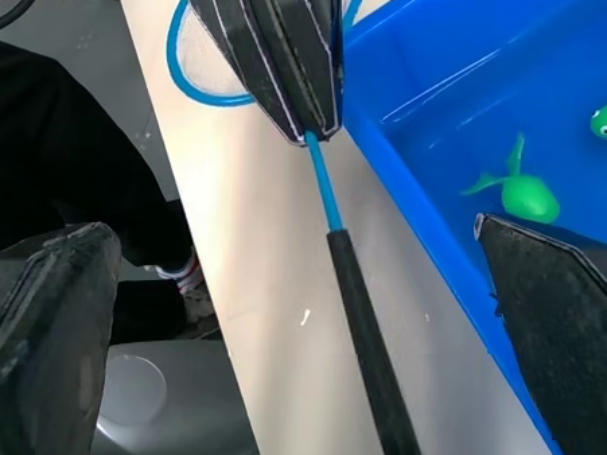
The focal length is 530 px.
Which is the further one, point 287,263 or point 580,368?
point 287,263

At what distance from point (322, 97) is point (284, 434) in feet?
0.57

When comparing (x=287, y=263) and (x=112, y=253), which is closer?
(x=112, y=253)

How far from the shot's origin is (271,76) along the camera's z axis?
0.12 metres

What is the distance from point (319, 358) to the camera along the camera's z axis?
251 mm

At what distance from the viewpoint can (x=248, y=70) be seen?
0.381 ft

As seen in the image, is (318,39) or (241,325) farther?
(241,325)

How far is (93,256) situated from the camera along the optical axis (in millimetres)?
82

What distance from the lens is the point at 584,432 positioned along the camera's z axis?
0.07 m

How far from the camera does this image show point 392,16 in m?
0.22

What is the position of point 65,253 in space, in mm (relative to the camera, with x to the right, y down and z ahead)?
(-35, 4, 75)

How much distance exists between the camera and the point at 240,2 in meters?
0.11

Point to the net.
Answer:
(316, 170)

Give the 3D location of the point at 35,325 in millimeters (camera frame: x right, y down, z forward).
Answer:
(-32, 12, 61)

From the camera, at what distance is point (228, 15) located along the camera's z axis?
0.11m

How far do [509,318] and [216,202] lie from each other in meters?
0.25

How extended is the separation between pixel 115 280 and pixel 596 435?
0.256 ft

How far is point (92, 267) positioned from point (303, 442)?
7.27 inches
